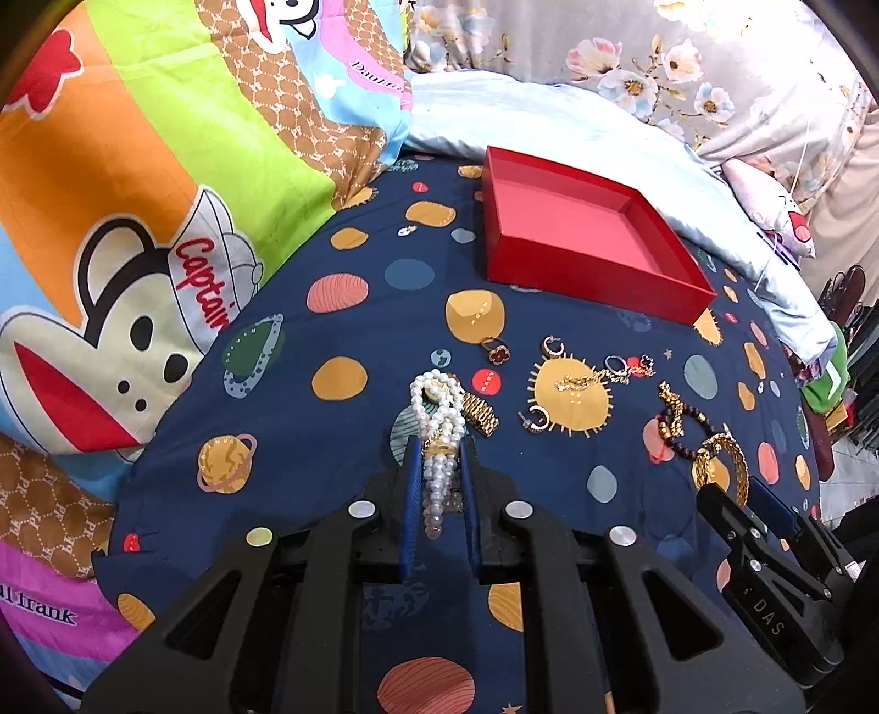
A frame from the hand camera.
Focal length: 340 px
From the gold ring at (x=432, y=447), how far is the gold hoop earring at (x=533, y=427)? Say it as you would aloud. Eleven centimetres
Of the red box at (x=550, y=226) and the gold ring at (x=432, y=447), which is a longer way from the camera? The red box
